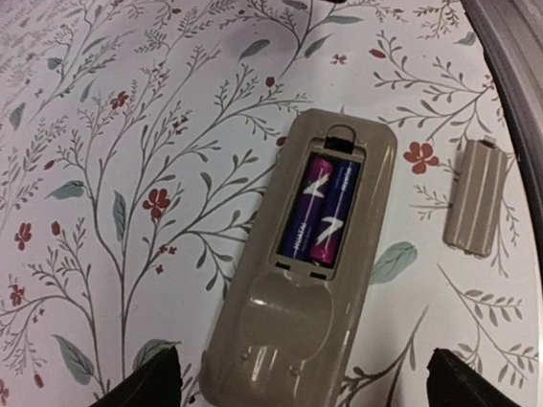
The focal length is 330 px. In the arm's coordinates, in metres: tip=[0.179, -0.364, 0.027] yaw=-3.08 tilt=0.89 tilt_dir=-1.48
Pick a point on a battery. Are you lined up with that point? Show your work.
Battery: pixel (337, 206)
Where the gripper would land if lowered vertically: (305, 368)
Gap right in the image ≈ 0.012 m
Gap up in the image ≈ 0.058 m
Image right, in the arm's axes = (cos(yaw), sin(yaw)) = (cos(-3.08), sin(-3.08)) = (-0.998, -0.062)
Image up, in the arm's axes = (-sin(yaw), cos(yaw)) = (0.062, -0.998)
Move = gap right × image right + gap up × image up = 0.012 × (-0.998, -0.062) + 0.058 × (0.062, -0.998) = (-0.008, -0.059) m
Goal = tip + move = (0.179, -0.364) + (-0.008, -0.059) = (0.171, -0.423) m
Length of the move = √((-0.008)² + (-0.059)²) = 0.060 m
Lined up (within 0.02 m)? 0.060 ≥ 0.02, so no
